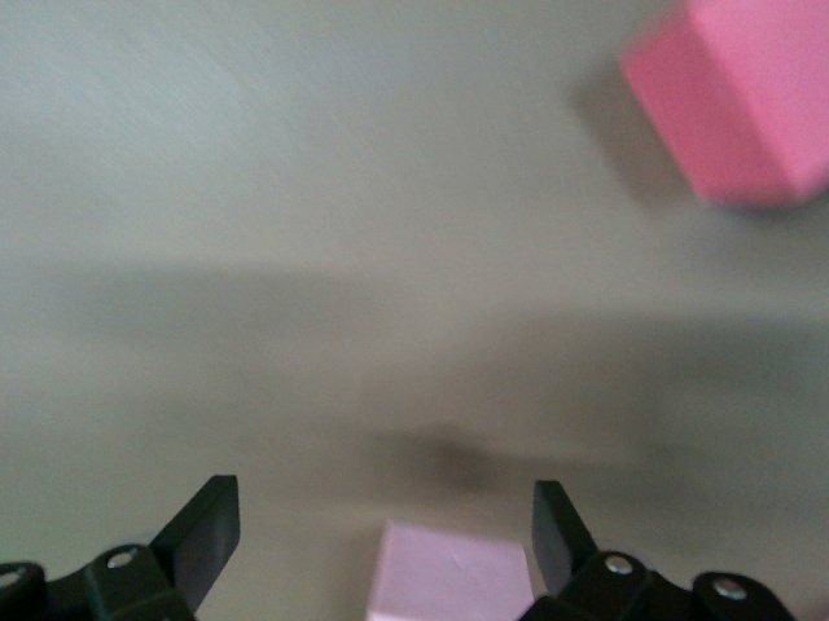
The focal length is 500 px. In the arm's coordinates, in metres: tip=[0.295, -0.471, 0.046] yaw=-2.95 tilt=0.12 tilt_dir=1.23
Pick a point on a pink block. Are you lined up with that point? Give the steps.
Pink block: pixel (435, 576)
Spot straight below the gripper: (403, 431)
Offset right in the image ≈ 0.014 m
Offset up in the image ≈ -0.055 m
Image right, in the arm's axes = (cos(yaw), sin(yaw)) = (cos(-2.95), sin(-2.95)) = (-0.982, -0.190)
Image up, in the arm's axes = (-sin(yaw), cos(yaw)) = (0.190, -0.982)
Move = offset right × image right + offset up × image up = 0.014 × (-0.982, -0.190) + (-0.055) × (0.190, -0.982) = (-0.024, 0.051) m
Target = tip + move = (0.295, -0.471) + (-0.024, 0.051) = (0.271, -0.420) m
Distance to move = √((-0.024)² + 0.051²) = 0.056 m
Lined up (within 0.02 m)? 0.056 ≥ 0.02, so no
